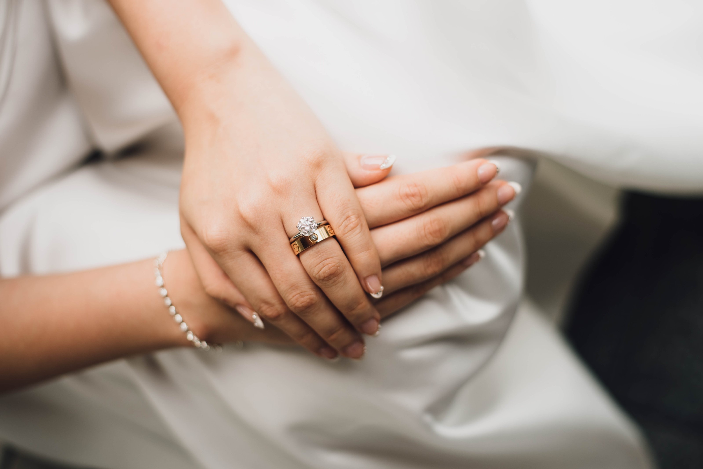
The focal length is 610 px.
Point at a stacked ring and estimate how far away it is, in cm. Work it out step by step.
Pixel: (311, 237)
Opposite edges: (291, 247), (331, 227)
Size in the image = √((331 − 291)² + (247 − 227)²) = 45 px
Physical size ≈ 2.0 cm
Depth = focal length × physical size / size in the image = 610 × 2.0 / 45 = 27.1 cm
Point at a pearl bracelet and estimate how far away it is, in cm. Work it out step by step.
Pixel: (173, 308)
Opposite edges: (154, 260), (203, 349)
Size in the image = √((203 − 154)² + (349 − 260)²) = 102 px
Physical size ≈ 5.4 cm
Depth = focal length × physical size / size in the image = 610 × 5.4 / 102 = 32.3 cm
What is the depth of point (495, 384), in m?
0.399
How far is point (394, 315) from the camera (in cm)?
32.7
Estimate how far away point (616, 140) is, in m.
0.301
